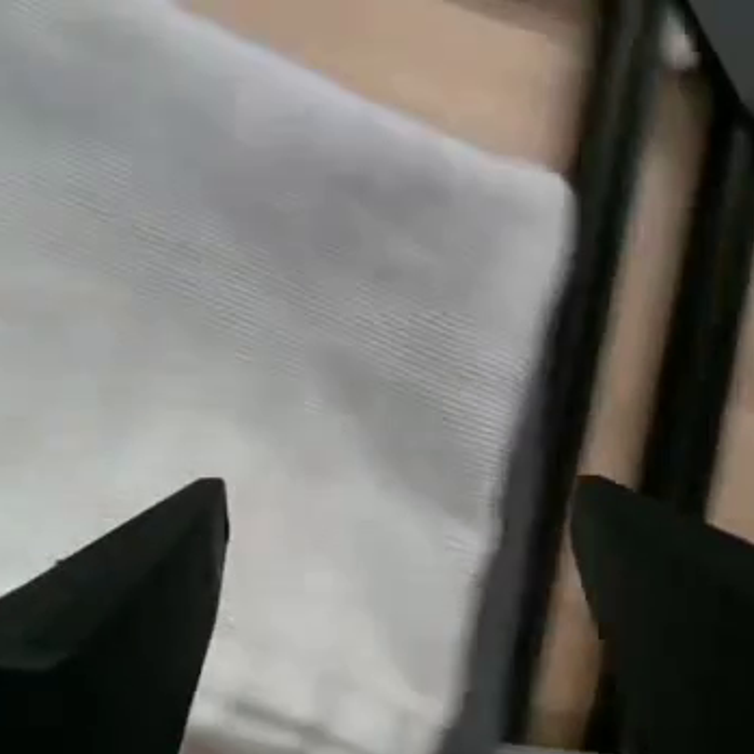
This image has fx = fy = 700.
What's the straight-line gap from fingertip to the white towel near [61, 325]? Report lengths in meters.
0.152 meters
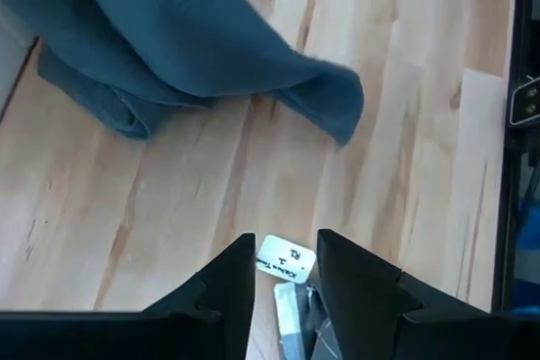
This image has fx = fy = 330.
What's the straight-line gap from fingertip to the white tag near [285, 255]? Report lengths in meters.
0.200 meters
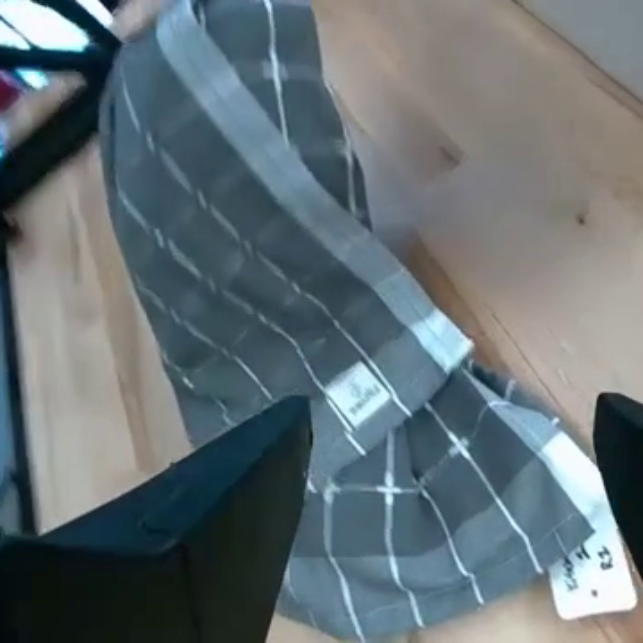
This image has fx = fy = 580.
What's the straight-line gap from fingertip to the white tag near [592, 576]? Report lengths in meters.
0.186 meters
